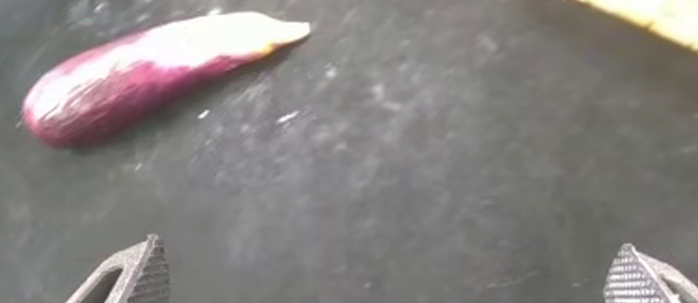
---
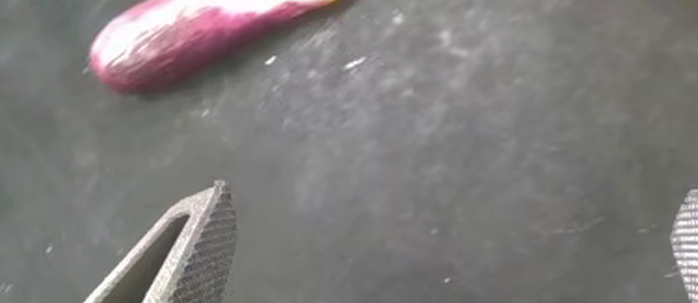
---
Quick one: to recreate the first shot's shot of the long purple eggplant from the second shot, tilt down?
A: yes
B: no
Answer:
B
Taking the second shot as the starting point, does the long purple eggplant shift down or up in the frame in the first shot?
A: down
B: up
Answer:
A
